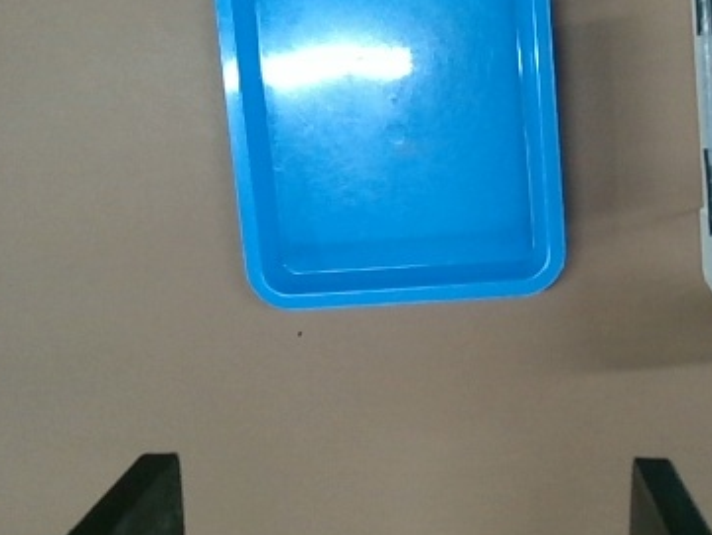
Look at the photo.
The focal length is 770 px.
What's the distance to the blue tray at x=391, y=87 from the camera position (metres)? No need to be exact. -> Estimated at 0.63m.
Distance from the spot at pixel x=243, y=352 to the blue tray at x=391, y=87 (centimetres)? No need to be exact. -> It's about 27cm.
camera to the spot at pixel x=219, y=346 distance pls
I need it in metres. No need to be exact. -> Its depth is about 0.70m.
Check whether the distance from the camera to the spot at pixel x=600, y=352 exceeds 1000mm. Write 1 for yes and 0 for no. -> 0
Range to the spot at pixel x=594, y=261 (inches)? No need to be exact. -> Around 25in.
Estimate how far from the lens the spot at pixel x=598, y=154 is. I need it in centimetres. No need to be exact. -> Estimated at 60cm.
